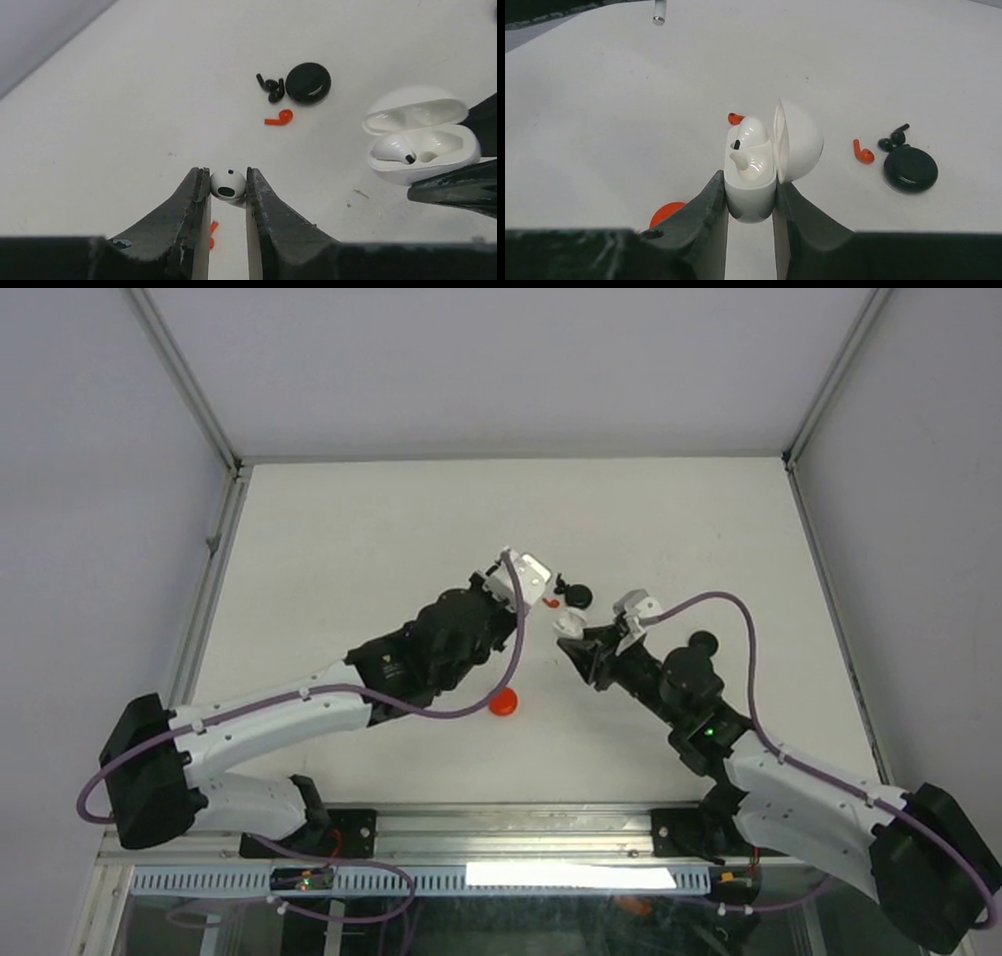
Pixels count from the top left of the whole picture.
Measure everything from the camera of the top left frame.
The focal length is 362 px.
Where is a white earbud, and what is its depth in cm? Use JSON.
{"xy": [228, 184], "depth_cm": 14.3}
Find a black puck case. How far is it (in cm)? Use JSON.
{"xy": [308, 82], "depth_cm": 38.9}
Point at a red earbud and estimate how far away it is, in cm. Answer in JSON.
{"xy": [280, 119], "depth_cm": 39.5}
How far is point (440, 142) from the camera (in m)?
0.168
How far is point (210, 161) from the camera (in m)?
0.409
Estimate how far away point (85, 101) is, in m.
0.512
